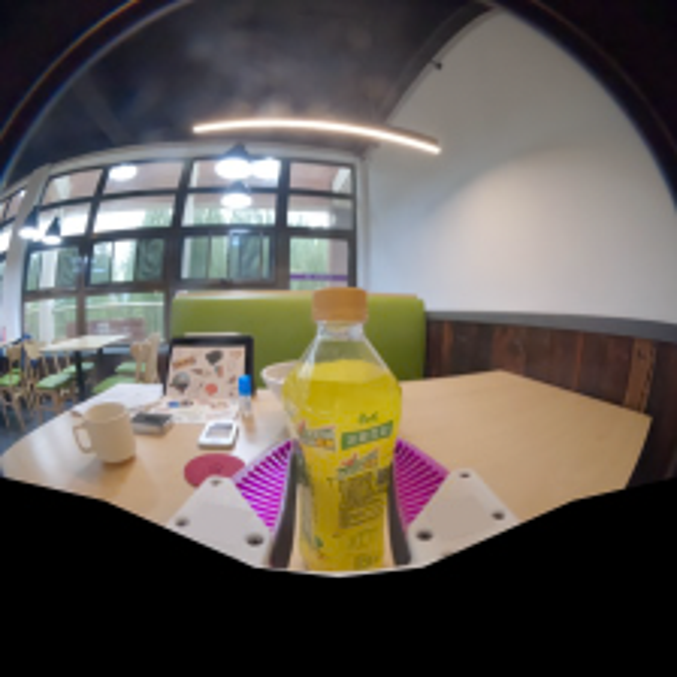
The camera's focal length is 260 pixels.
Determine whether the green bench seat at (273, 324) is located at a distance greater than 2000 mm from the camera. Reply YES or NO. NO.
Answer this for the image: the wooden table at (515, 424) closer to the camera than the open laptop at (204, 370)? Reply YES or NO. YES.
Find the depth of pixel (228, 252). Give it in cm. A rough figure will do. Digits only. 264
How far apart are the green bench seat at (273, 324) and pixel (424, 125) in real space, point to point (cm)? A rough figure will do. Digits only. 195
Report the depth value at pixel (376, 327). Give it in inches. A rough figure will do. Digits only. 53
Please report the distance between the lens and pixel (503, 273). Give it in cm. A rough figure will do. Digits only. 110
